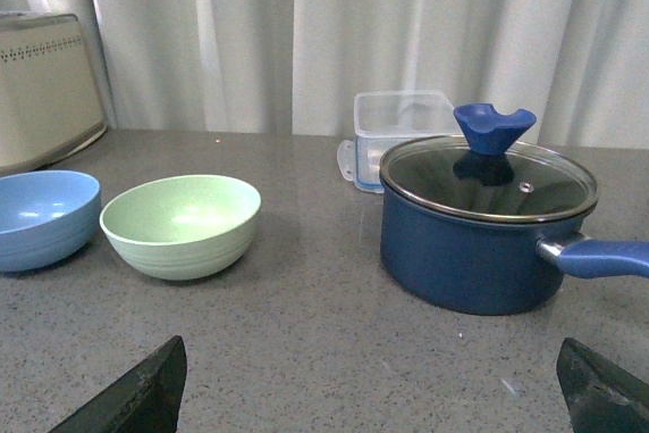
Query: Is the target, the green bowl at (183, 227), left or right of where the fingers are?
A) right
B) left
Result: B
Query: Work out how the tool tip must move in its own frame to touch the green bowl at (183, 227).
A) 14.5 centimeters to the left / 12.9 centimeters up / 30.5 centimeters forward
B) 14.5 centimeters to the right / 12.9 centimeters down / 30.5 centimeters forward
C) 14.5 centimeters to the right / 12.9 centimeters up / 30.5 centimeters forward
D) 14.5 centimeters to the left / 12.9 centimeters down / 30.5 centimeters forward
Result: D
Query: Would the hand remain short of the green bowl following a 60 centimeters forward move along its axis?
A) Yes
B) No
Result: B
